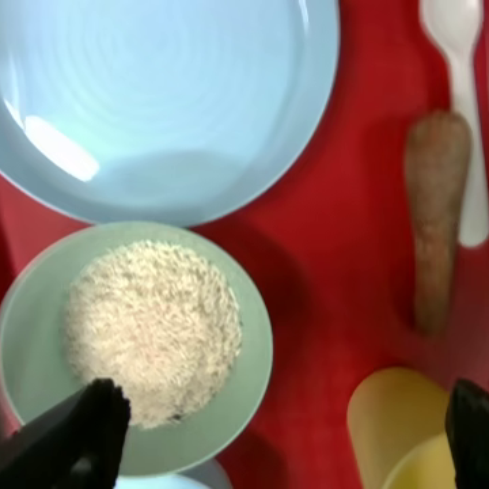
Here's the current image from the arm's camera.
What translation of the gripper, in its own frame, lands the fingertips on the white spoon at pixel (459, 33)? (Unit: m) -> right: 0.090, up: 0.072, forward: 0.183
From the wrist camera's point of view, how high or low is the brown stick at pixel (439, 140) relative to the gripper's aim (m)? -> up: 0.024
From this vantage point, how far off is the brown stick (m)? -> 0.214
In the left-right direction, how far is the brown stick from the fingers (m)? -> right: 0.074
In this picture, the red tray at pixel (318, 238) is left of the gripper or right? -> right
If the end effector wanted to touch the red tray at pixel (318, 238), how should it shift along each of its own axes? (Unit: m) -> right: 0.017, down: 0.032, forward: 0.153
